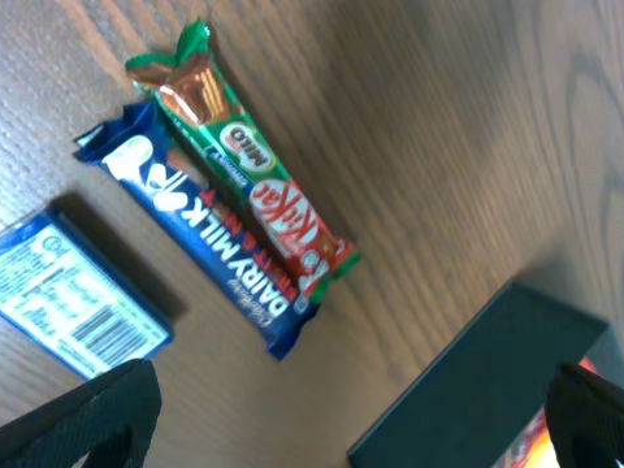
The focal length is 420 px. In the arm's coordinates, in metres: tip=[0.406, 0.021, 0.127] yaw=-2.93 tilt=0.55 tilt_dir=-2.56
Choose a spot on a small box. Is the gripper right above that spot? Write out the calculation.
Small box: at (40, 277)
Spot straight below the gripper: (218, 247)
Offset right in the image ~ -0.069 m
Offset up in the image ~ -0.003 m
Image right, in the arm's axes = (cos(yaw), sin(yaw)) = (cos(-2.93), sin(-2.93)) = (-0.978, -0.210)
Image up, in the arm's axes = (-sin(yaw), cos(yaw)) = (0.210, -0.978)
Move = offset right * image right + offset up * image up = -0.069 * (-0.978, -0.210) + (-0.003) * (0.210, -0.978) = (0.067, 0.017) m
New position = tip + move = (0.406, 0.021) + (0.067, 0.017) = (0.473, 0.038) m
Length of the move = sqrt(0.067**2 + 0.017**2) = 0.069 m
Lined up (within 0.02 m)? 0.069 >= 0.02, so no
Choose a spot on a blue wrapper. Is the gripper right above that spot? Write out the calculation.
Blue wrapper: at (128, 144)
Spot straight below the gripper: (218, 247)
Offset right in the image ~ -0.033 m
Offset up in the image ~ 0.047 m
Image right, in the arm's axes = (cos(yaw), sin(yaw)) = (cos(-2.93), sin(-2.93)) = (-0.978, -0.210)
Image up, in the arm's axes = (-sin(yaw), cos(yaw)) = (0.210, -0.978)
Move = offset right * image right + offset up * image up = -0.033 * (-0.978, -0.210) + 0.047 * (0.210, -0.978) = (0.042, -0.039) m
New position = tip + move = (0.406, 0.021) + (0.042, -0.039) = (0.448, -0.018) m
Length of the move = sqrt(0.042**2 + (-0.039)**2) = 0.057 m
Lined up (within 0.02 m)? 0.057 >= 0.02, so no
